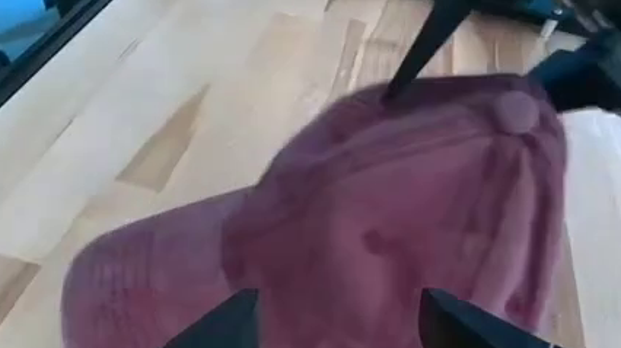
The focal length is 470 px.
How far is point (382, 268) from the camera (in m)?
0.18
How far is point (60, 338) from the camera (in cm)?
23.5
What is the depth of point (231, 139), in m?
0.34
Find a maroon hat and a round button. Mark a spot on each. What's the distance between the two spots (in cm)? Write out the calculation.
Maroon hat: pixel (403, 203), depth ≈ 17.9 cm
Round button: pixel (516, 108), depth ≈ 17.4 cm
Difference in the image plane ≈ 5.4 cm
Depth difference = 17.9 - 17.4 = 0.5 cm
Total distance = sqrt(difference in the image plane^2 + depth difference^2) = sqrt(5.4^2 + 0.5^2) = 5.4 cm
